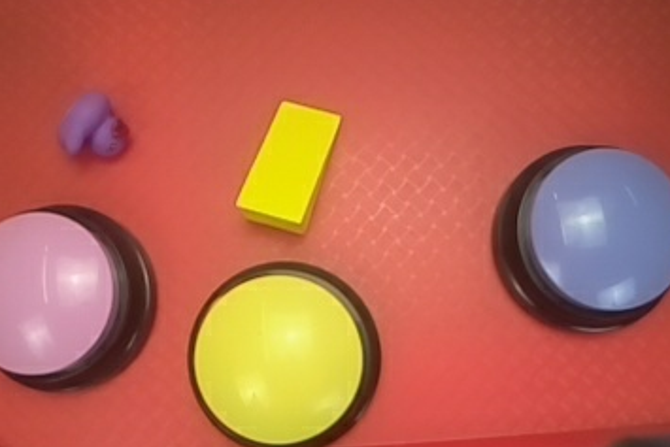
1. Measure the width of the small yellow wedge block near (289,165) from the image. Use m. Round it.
Side to side, the width of the small yellow wedge block near (289,165) is about 0.03 m.
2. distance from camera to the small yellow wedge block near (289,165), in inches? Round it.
The z-distance from the camera to the small yellow wedge block near (289,165) is 11 in.
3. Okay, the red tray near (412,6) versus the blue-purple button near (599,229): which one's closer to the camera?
The red tray near (412,6) and the blue-purple button near (599,229) differ in depth, and the closer of them is the blue-purple button.
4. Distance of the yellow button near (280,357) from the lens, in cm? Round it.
The yellow button near (280,357) sits 26 cm from the camera.
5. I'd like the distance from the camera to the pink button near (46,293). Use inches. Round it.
The range from the camera to the pink button near (46,293) is 11 in.
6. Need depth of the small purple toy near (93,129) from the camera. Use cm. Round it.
From the lens, the small purple toy near (93,129) is about 30 cm away.
